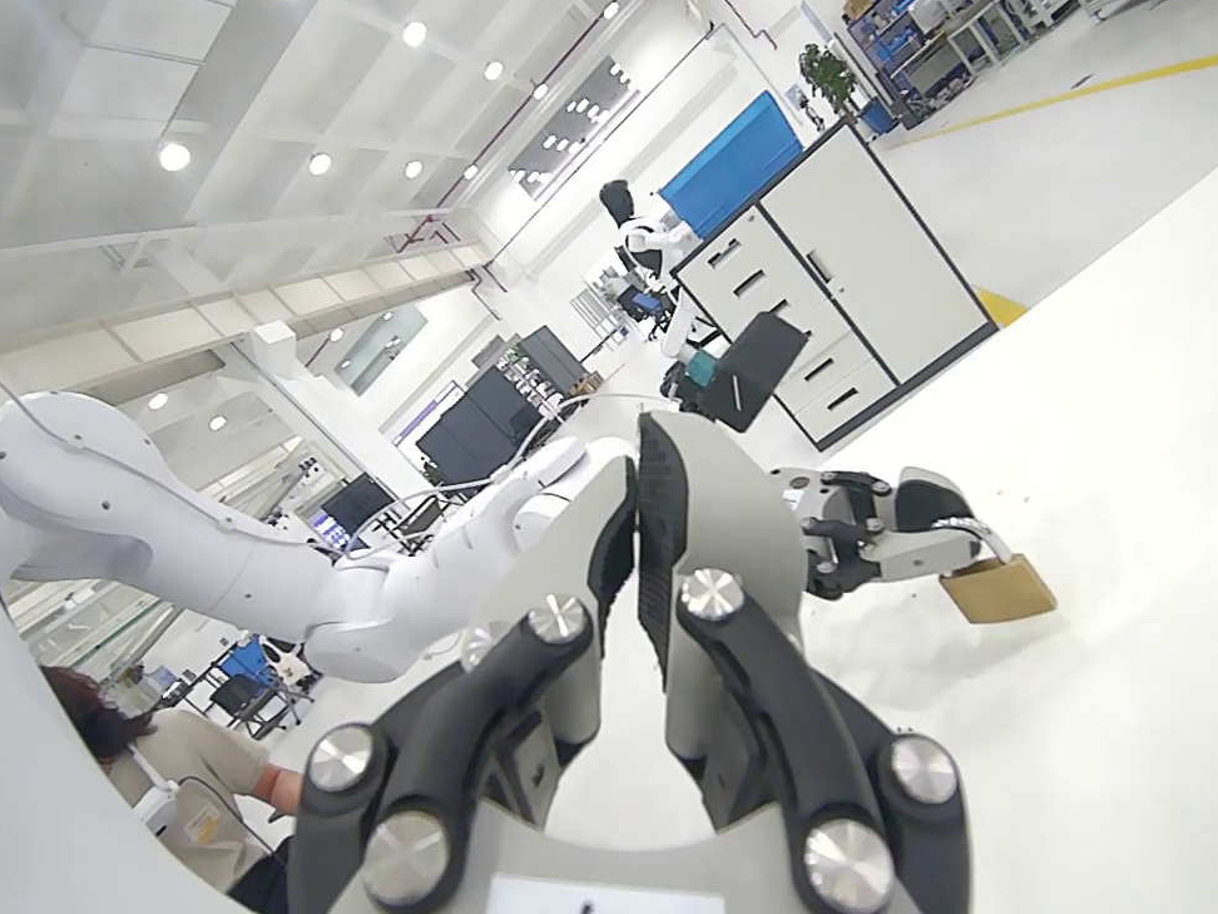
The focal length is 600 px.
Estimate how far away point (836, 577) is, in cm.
30.0
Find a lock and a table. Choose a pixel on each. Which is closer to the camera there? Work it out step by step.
Lock: at (1001, 586), depth ≈ 30.2 cm
Table: at (1174, 386), depth ≈ 33.7 cm
Depths: 30.2 < 33.7
Closer: lock
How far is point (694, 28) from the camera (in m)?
5.571
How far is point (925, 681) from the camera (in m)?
0.321
